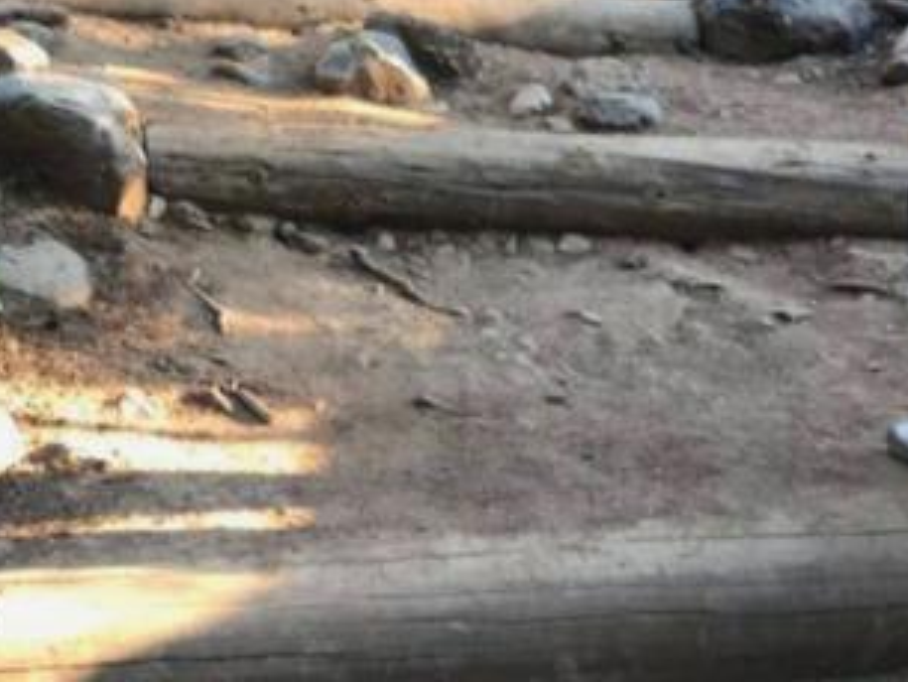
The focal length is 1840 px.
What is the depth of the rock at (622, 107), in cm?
652.0
